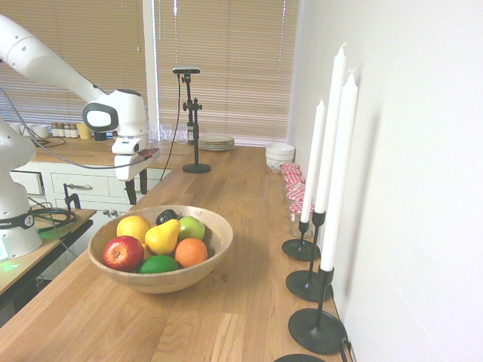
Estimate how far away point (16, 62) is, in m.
0.80
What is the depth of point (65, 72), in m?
0.88
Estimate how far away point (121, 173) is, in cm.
85.6
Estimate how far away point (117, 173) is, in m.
0.86
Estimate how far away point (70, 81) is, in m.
0.91
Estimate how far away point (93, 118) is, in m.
0.85
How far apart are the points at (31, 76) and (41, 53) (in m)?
0.07
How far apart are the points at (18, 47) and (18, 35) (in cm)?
3.2
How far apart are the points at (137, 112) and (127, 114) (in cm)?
2.8
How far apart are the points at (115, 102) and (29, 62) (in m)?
0.24
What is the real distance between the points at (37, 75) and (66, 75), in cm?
8.1
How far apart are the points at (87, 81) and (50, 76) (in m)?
0.10
